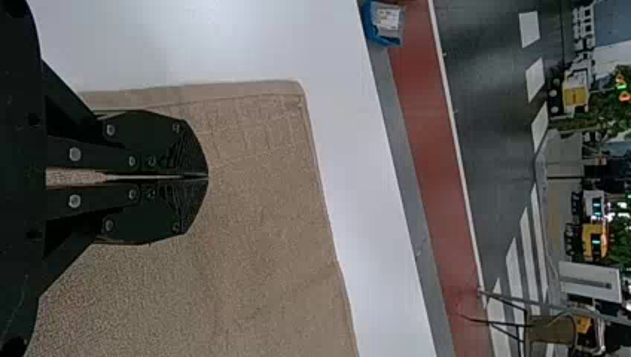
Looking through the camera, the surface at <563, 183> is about seven hundred eighty-three centimetres away.
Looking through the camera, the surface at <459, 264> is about two hundred ninety-one centimetres away.
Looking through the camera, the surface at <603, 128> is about six hundred sixty-nine centimetres away.
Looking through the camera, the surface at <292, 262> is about thirty-five centimetres away.
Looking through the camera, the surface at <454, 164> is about two hundred eighty-nine centimetres away.
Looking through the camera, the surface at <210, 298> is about twenty-eight centimetres away.
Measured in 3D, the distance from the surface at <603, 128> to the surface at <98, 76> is eight hundred ninety-nine centimetres.
